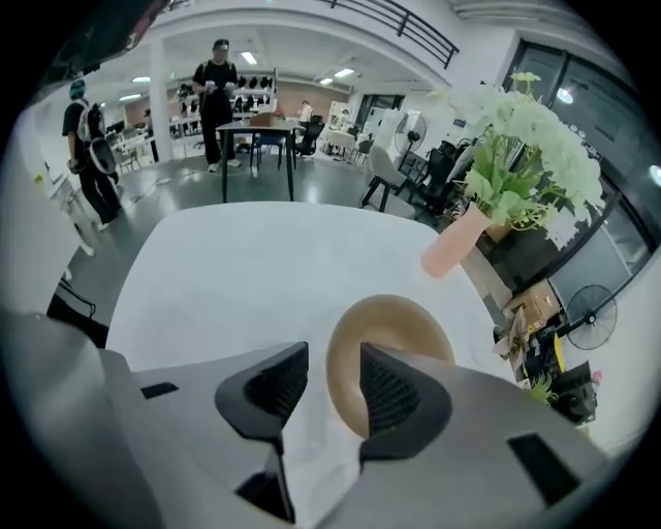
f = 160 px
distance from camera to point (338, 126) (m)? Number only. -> 4.90
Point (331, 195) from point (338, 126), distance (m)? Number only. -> 5.05
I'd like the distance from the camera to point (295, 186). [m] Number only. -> 2.28
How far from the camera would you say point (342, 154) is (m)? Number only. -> 5.20
